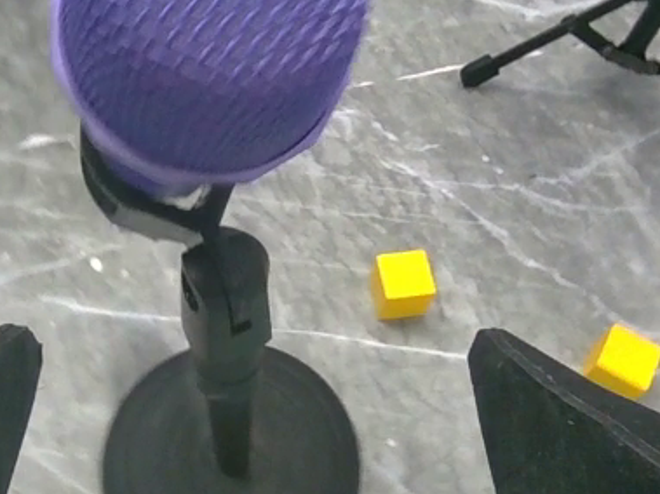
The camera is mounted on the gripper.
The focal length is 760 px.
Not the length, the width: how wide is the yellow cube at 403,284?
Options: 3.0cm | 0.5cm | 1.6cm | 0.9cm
3.0cm
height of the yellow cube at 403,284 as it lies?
2.5cm
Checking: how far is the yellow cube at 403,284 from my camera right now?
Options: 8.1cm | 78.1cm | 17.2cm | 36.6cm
36.6cm
